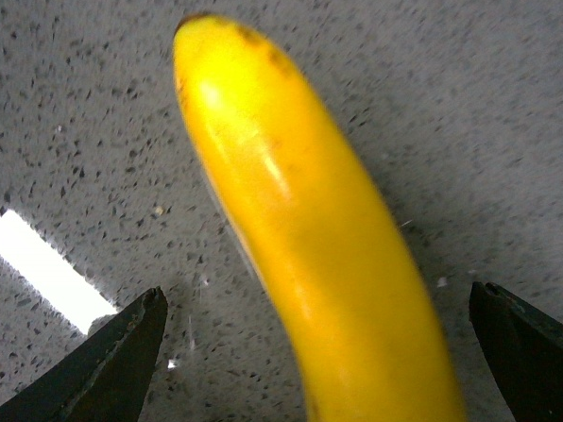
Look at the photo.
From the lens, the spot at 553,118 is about 15.0 cm away.
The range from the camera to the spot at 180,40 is 9.7 cm.
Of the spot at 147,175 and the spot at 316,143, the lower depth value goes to the spot at 316,143.
